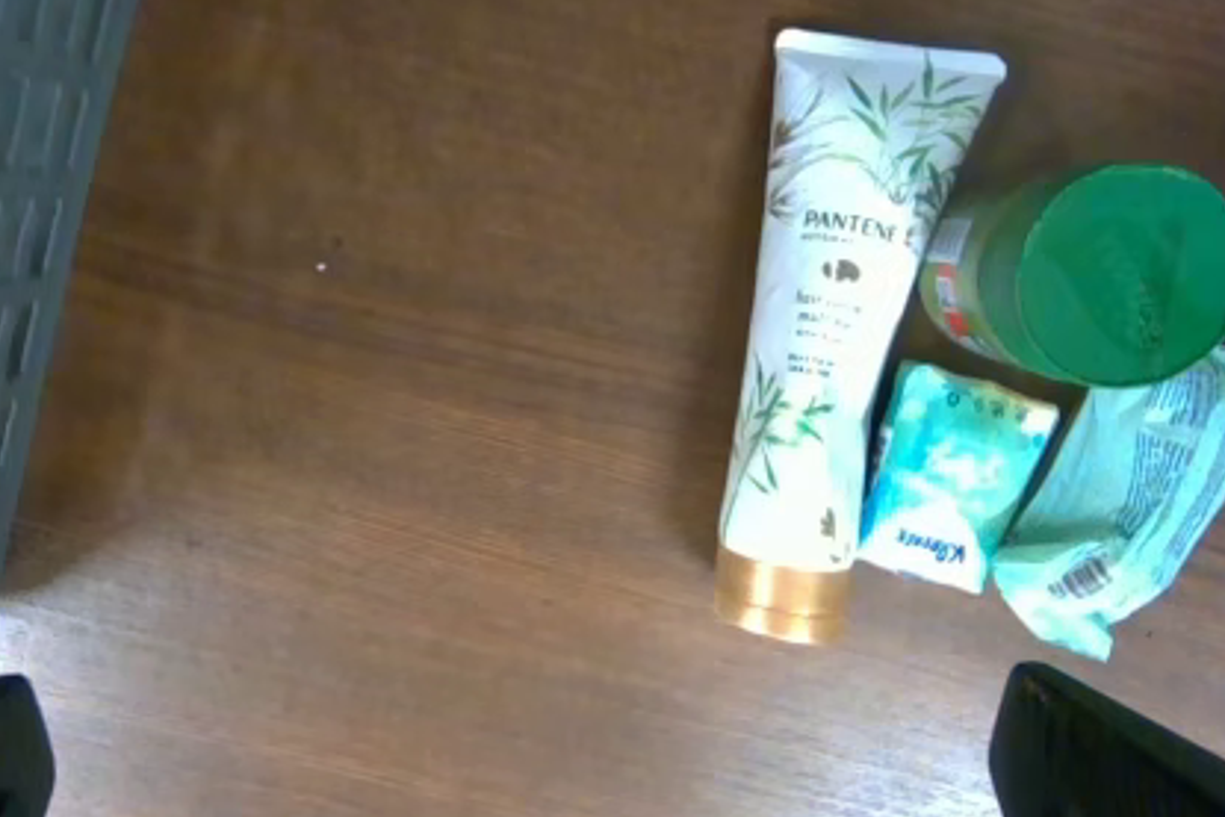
Question: To wedge a folded napkin into the gap between the green-lidded jar seen at column 1087, row 266 and the tube seen at column 884, row 104, which side of the tube seen at column 884, row 104 should it go against, from the camera's view: left or right? Answer in JSON.
Answer: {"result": "right"}

Question: Listing the green-lidded jar seen at column 1087, row 266 and the tube seen at column 884, row 104 by position from left to right, someone accidentally reversed the order. Which ended up first, the tube seen at column 884, row 104 or the green-lidded jar seen at column 1087, row 266? Answer in JSON.
Answer: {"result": "the green-lidded jar"}

Question: If this photo were cut into a left photo and a right photo, which one, left or right, would the pale green pouch seen at column 969, row 432 mostly fit into? Answer in JSON.
Answer: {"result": "right"}

